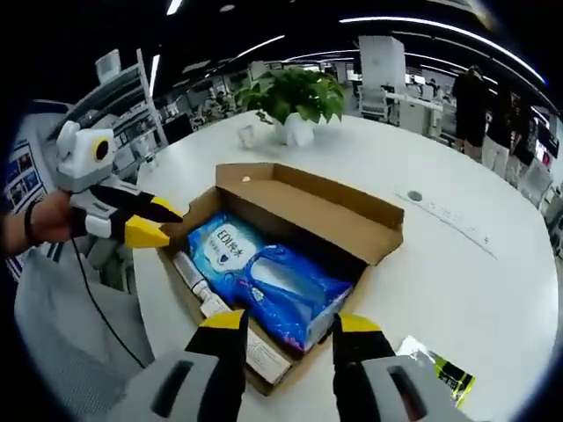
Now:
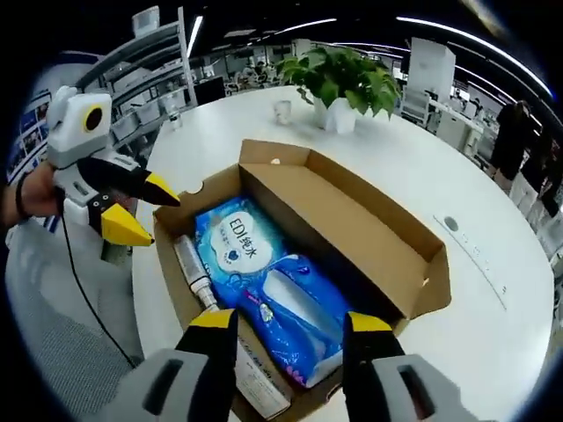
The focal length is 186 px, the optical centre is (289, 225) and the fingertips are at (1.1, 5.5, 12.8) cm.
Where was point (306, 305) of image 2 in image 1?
[288, 278]
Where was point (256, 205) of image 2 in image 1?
[236, 216]
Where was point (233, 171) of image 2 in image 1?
[212, 192]
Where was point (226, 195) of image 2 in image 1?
[210, 213]
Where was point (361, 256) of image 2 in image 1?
[329, 233]
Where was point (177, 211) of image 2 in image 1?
[173, 231]
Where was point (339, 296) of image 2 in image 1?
[314, 264]
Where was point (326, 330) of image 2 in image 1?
[309, 294]
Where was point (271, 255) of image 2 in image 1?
[255, 251]
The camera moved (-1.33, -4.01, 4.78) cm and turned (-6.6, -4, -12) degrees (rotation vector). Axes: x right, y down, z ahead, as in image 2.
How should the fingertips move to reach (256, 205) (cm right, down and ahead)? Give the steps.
Same point in image 1: (236, 216)
Lens distortion: small
Without the rotation = (236, 216) rotated by (6.6, 4, 12) degrees = (254, 185)
Disparity in y = 185 - 205 = -20 px
Pixels from centre = 185 - 225 = -40 px
Depth = (focal length * move down - pixels from centre * move ahead) / disparity = (186 * (-4.01) - (-40) * 4.78) / (-20) = (-745.86 - (-191.2)) / (-20) = -554.66 / (-20) = 27.7 cm
Right of the camera = (x - centre x) * depth / focal length = (256 - 289) * 27.7 / 186 = -4.9 cm
Down from the camera = (y - centre y) * depth / focal length = (205 - 225) * 27.7 / 186 = -3.0 cm
From the fingertips = (right, down, depth) - fingertips = (-4.9, -3.0, 27.7) - (1.1, 5.5, 12.8) = (-6.0, -8.5, 14.9) cm
Would closing now pinch that exact spot? no
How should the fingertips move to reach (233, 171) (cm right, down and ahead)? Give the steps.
Same point in image 1: (212, 192)
Lens distortion: small
Without the rotation = (212, 192) rotated by (6.6, 4, 12) degrees = (235, 156)
Disparity in y = 156 - 171 = -15 px
Pixels from centre = 156 - 225 = -69 px
Depth = (focal length * move down - pixels from centre * move ahead) / disparity = (186 * (-4.01) - (-69) * 4.78) / (-15) = (-745.86 - (-329.82)) / (-15) = -416.04 / (-15) = 27.7 cm
Right of the camera ~ -8.8 cm
Down from the camera ~ -8.6 cm
From the fingertips = (right, down, depth) - fingertips = (-8.8, -8.6, 27.7) - (1.1, 5.5, 12.8) = (-9.9, -14.1, 14.9) cm
Would closing now pinch that exact spot? no
